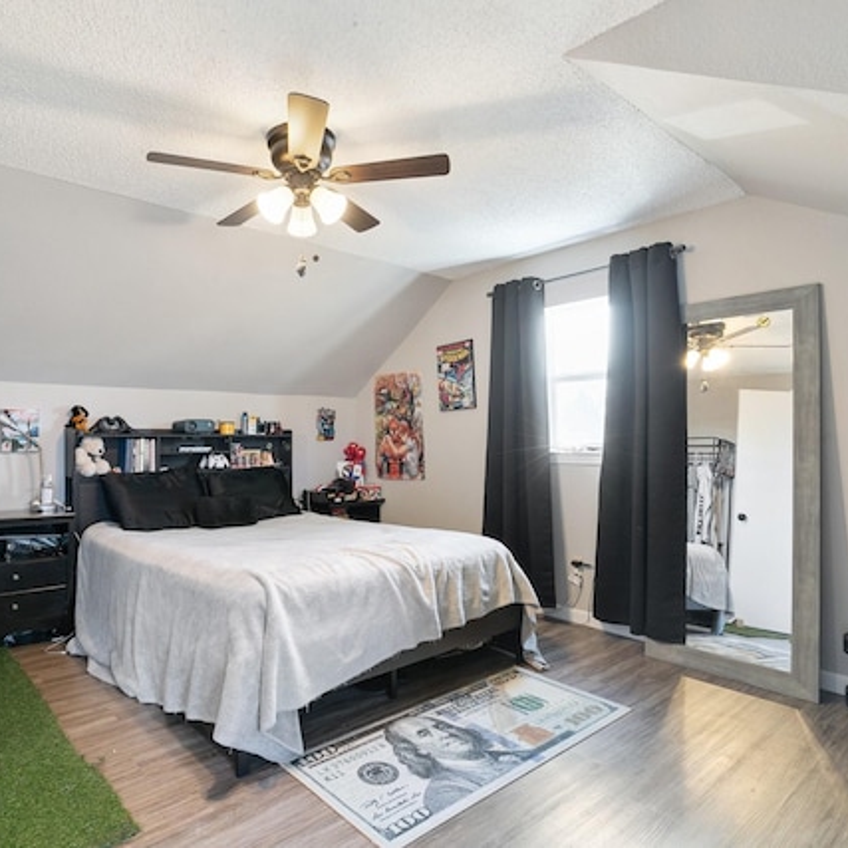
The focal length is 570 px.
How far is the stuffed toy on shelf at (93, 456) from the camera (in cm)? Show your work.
Endpoints: (92, 435), (92, 476)
Actual size ≈ 28.7 cm
Apparent size = 476 − 435 = 41 px
Depth = focal length × actual size / apparent size = 570 × 28.7 / 41 = 399.0 cm
